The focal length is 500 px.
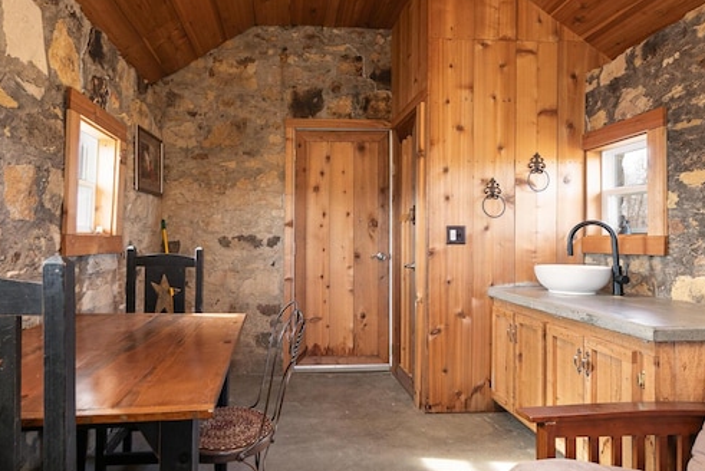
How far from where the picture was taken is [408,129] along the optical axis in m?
3.77

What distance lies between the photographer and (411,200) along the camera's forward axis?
3568mm

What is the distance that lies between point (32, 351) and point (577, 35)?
3.36 m

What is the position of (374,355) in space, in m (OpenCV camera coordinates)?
(0.19, 1.04, 4.26)

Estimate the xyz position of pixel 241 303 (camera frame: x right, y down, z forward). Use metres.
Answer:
(-0.90, 0.56, 4.06)

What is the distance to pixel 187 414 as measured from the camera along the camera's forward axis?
1.09m

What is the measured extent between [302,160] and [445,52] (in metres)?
1.56

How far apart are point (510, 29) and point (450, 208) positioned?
1207 mm

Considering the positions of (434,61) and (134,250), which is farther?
(434,61)

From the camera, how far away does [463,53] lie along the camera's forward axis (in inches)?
124

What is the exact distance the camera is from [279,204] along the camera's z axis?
4104 mm

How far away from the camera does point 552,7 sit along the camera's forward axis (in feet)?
10.2

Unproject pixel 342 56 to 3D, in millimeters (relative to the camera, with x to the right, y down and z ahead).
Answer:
(-82, -1480, 4169)

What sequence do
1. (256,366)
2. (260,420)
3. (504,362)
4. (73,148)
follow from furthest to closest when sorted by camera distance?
(256,366), (504,362), (73,148), (260,420)

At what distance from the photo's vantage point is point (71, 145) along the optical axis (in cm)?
243

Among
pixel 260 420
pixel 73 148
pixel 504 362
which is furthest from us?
pixel 504 362

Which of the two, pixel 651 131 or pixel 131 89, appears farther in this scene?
pixel 131 89

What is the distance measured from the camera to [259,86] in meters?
4.12

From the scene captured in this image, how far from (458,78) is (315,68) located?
146 cm

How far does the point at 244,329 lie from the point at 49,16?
2.55 metres

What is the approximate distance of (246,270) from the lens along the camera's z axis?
13.4ft

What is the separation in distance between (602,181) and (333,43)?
2.37 metres

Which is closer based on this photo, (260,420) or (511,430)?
(260,420)
